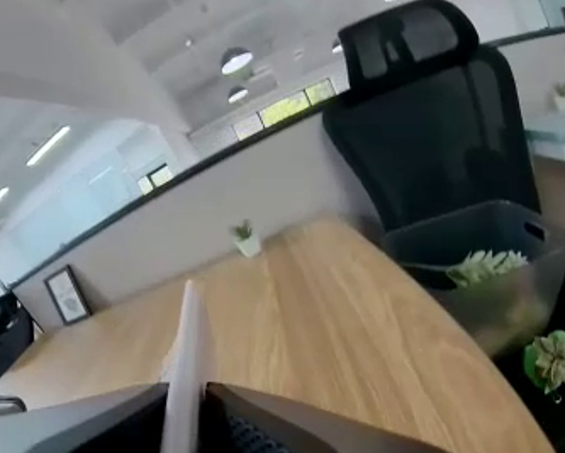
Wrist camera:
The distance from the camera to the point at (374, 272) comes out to 0.41 meters.
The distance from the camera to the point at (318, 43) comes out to 5.73 meters.
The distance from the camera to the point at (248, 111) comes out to 6.08 meters.
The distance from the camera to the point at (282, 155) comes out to 0.68 meters.
